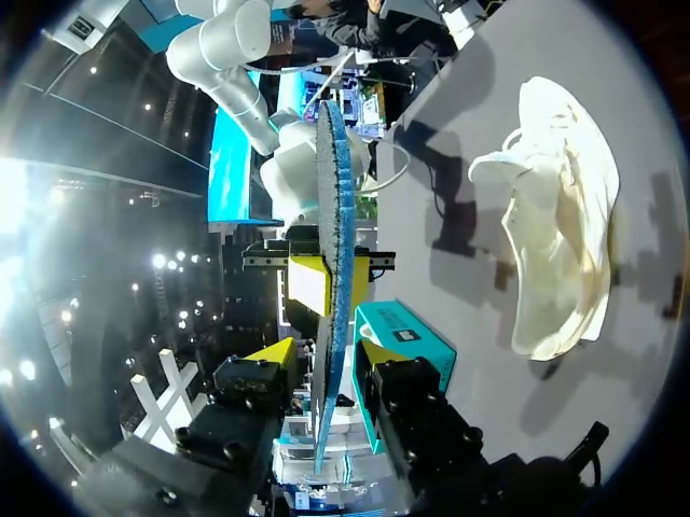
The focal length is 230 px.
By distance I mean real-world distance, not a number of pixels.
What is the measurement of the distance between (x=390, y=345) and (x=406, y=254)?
306 mm

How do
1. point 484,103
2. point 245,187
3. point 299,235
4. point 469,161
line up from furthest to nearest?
point 245,187 > point 469,161 > point 484,103 > point 299,235

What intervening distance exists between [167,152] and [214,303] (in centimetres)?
416.0

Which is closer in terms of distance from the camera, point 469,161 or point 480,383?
point 480,383

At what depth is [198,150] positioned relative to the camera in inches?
170.34

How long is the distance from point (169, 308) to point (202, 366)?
2102 millimetres

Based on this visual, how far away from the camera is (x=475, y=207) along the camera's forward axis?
340 millimetres

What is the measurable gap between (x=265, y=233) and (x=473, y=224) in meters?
5.97

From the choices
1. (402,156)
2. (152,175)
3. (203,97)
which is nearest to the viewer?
(402,156)

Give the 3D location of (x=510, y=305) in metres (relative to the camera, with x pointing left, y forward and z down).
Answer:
(-0.250, 0.257, 0.069)

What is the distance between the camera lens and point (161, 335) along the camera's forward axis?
3.78 m

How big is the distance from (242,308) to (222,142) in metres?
4.90

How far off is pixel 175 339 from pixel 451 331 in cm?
591.6

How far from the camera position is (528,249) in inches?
6.14

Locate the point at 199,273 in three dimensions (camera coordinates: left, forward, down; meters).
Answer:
(3.558, 5.120, 0.389)

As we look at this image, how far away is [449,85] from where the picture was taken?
339mm

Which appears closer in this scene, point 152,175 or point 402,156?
point 402,156

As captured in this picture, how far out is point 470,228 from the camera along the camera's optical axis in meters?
0.36

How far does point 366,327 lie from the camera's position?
63.3cm

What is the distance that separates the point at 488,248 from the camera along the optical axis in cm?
31.1

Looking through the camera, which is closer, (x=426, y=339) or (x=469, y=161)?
(x=469, y=161)

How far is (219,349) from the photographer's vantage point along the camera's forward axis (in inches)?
228.18

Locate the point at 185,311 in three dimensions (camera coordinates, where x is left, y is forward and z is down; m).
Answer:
(3.777, 4.655, 1.340)
